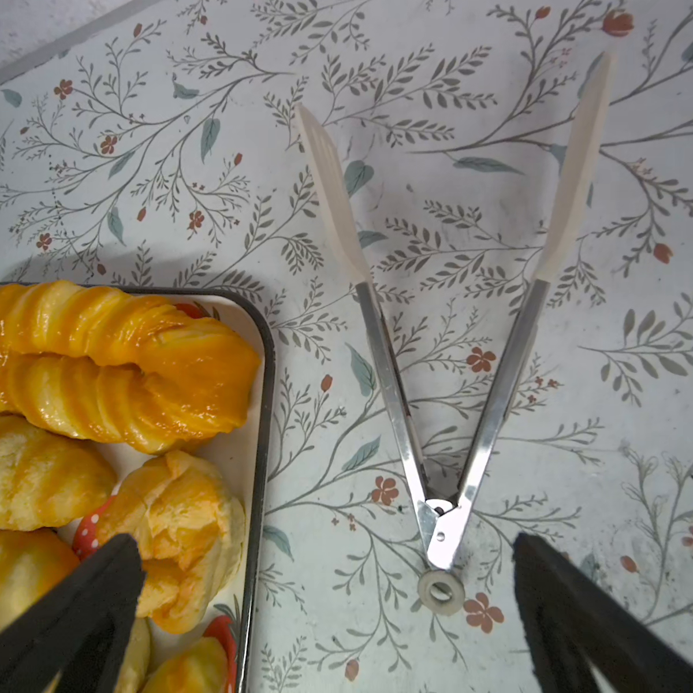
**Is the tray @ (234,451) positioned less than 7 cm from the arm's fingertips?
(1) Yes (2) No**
2

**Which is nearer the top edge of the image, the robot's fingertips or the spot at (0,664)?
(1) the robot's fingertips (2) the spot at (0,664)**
1

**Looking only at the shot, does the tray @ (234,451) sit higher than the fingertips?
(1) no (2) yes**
2

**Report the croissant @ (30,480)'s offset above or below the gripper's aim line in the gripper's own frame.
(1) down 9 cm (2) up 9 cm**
1

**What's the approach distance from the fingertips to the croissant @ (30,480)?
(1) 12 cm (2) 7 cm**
1

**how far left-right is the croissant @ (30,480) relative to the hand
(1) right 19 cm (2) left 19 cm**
2

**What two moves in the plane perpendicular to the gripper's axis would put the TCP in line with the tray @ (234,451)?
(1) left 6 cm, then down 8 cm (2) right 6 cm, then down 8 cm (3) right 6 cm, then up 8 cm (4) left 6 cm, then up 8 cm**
1

